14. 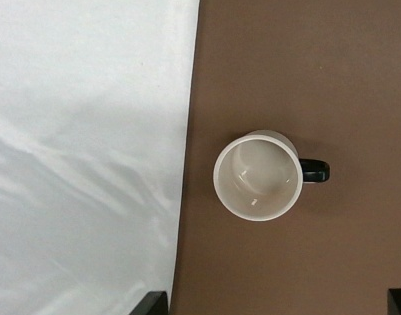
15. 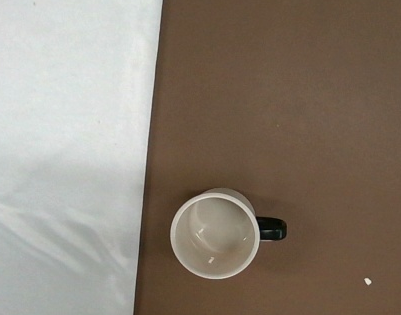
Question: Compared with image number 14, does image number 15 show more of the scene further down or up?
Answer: Up.

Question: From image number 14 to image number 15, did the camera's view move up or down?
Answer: Up.

